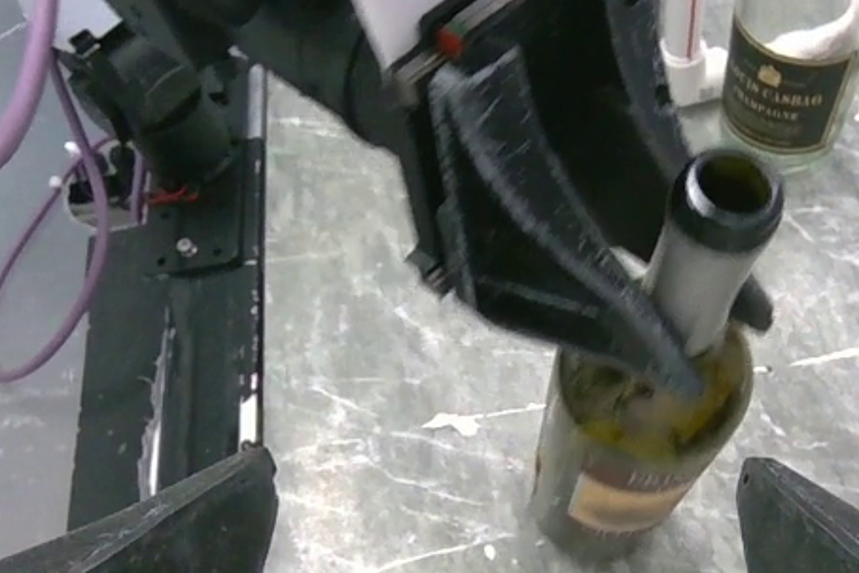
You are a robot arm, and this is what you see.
(1) To bring the black cap seen at column 727, row 197 to the middle of the view, should the viewport pan right or left?
Solution: right
(2) Once the photo is flipped top to bottom, which side of the frame holds the dark green wine bottle seen at column 632, row 437, right or left?
Solution: right
